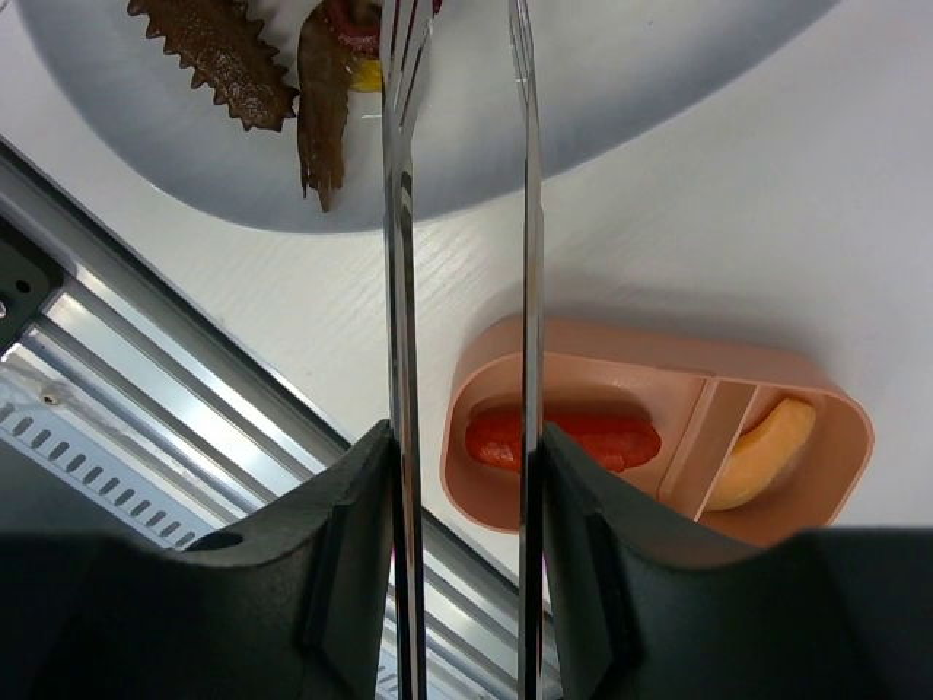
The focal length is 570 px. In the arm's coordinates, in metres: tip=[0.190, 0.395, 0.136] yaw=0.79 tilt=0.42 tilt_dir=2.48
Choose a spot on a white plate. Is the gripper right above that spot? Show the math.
White plate: at (623, 64)
Going straight down, the gripper lands at: (482, 278)
Offset right in the picture ≈ 0.051 m
Offset up in the picture ≈ 0.086 m
Picture right, in the arm's axes = (cos(yaw), sin(yaw)) = (cos(0.79), sin(0.79)) = (0.704, 0.710)
Picture up, in the arm's axes = (-sin(yaw), cos(yaw)) = (-0.710, 0.704)
Move = offset right × picture right + offset up × picture up = 0.051 × (0.704, 0.710) + 0.086 × (-0.710, 0.704) = (-0.025, 0.097) m
Target = tip + move = (0.190, 0.395) + (-0.025, 0.097) = (0.165, 0.492) m
Length of the move = √((-0.025)² + 0.097²) = 0.100 m
Lined up (within 0.02 m)? 0.100 ≥ 0.02, so no
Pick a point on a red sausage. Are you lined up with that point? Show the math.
Red sausage: at (620, 444)
Going straight down, the gripper lands at: (482, 278)
Offset right in the picture ≈ 0.065 m
Offset up in the picture ≈ -0.071 m
Picture right, in the arm's axes = (cos(yaw), sin(yaw)) = (cos(0.79), sin(0.79)) = (0.704, 0.710)
Picture up, in the arm's axes = (-sin(yaw), cos(yaw)) = (-0.710, 0.704)
Move = offset right × picture right + offset up × picture up = 0.065 × (0.704, 0.710) + (-0.071) × (-0.710, 0.704) = (0.096, -0.004) m
Target = tip + move = (0.190, 0.395) + (0.096, -0.004) = (0.286, 0.391) m
Length of the move = √(0.096² + (-0.004)²) = 0.096 m
Lined up (within 0.02 m)? 0.096 ≥ 0.02, so no
